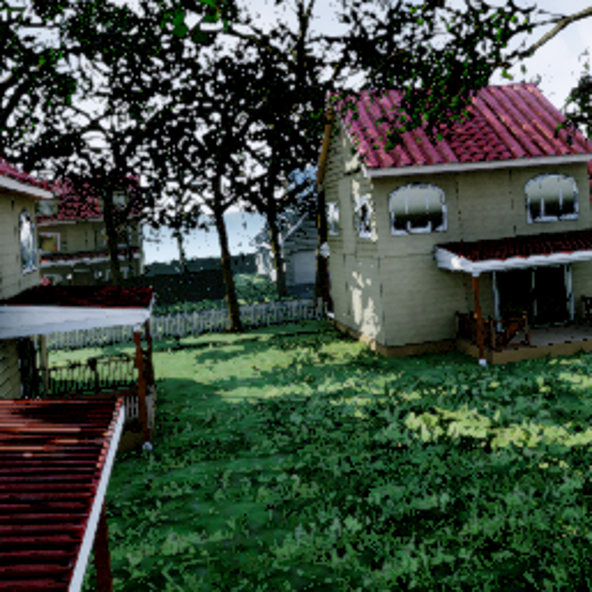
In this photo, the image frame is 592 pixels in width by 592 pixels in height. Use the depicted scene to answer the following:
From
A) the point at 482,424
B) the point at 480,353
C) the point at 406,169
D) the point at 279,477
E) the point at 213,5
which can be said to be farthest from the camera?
the point at 406,169

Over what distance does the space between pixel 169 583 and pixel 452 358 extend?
15.1 m

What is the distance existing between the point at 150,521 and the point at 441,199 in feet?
51.1

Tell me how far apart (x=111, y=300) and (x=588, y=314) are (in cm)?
1659

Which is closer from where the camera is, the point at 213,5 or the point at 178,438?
the point at 213,5

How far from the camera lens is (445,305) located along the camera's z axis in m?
25.1

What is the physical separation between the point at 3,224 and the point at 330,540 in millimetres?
11059

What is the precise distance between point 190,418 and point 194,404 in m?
1.48

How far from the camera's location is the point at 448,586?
9.71 meters

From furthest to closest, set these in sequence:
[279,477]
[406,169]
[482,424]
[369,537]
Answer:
[406,169], [482,424], [279,477], [369,537]

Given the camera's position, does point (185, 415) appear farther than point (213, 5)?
Yes

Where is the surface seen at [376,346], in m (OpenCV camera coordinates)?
(2.93, 1.68, 26.15)

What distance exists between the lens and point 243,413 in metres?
19.2

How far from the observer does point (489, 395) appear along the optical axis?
1878 cm

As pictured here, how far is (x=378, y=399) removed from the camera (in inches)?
770

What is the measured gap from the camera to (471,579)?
971cm

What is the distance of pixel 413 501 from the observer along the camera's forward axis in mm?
12445

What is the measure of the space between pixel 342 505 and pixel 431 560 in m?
2.27

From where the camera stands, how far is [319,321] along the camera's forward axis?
35.7 meters

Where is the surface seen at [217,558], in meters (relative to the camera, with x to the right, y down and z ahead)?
(-1.10, 3.77, 11.31)

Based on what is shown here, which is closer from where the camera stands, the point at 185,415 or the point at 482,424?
the point at 482,424

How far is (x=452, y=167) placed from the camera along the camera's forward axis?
24181mm

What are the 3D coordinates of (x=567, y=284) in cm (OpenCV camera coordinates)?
(973, -48, 2574)
